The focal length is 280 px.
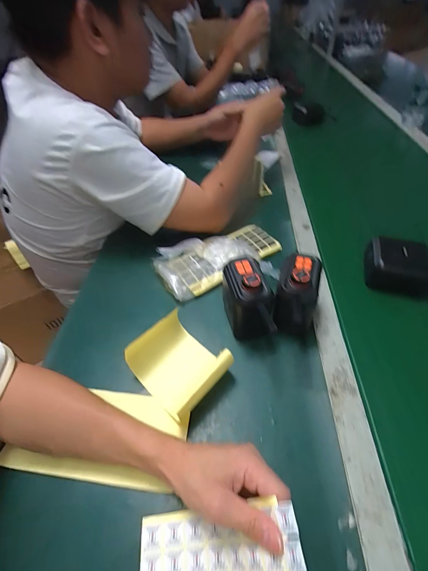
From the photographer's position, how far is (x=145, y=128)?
839mm

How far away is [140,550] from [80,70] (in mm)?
779

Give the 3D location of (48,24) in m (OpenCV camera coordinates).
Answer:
(-0.284, -0.447, 0.476)

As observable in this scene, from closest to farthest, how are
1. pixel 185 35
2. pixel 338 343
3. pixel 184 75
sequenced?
pixel 338 343, pixel 185 35, pixel 184 75

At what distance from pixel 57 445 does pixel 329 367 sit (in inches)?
13.20

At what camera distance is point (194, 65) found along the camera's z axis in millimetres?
1135

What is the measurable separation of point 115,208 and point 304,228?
14.84 inches

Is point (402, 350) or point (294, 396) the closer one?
point (294, 396)

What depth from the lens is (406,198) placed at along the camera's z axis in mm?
840

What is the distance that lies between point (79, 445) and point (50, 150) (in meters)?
0.427

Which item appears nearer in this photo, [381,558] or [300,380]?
[381,558]

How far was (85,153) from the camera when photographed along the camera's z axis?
0.428 m

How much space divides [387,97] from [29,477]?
4.906ft

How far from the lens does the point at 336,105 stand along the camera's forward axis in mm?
1065

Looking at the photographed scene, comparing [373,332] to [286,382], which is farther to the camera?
[373,332]

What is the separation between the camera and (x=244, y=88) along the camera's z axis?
124.2 centimetres

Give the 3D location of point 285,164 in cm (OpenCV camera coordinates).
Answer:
(20.1, -33.9, 77.9)

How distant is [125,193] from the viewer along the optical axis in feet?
1.536

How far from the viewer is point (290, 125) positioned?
0.952 meters

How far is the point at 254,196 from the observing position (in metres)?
0.666

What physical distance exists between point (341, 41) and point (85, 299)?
214.8 cm

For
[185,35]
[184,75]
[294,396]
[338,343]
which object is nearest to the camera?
[294,396]

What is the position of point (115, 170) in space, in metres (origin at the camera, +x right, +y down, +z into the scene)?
(-0.159, -0.185, 0.448)
